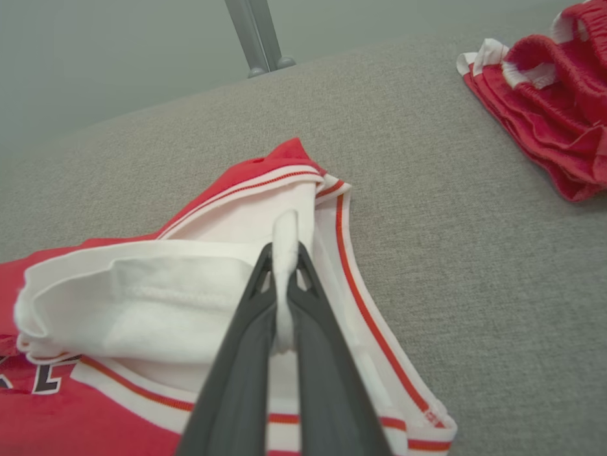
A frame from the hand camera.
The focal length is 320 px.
- Does the point at (194, 15) fall at a range of less than 50 inches from the camera? Return a boolean.
- true
- What's the range from the camera to the point at (61, 15)? Reply in plain English.
- Along the camera's viewing axis, the point at (61, 15) is 19.5 inches out.
- does the point at (233, 99) sit further than 6 inches away from the lens
Return a boolean.
- true
- Is the point at (425, 254) at less than 9.1 inches from the camera? Return a boolean.
- true
- Is the point at (553, 356) out past 2.7 inches from the camera? Return a boolean.
- true
- Tell me the distance from the viewpoint to the point at (56, 247). Reply in plain English.
- From the viewpoint of this photo, the point at (56, 247) is 9.2 inches away.
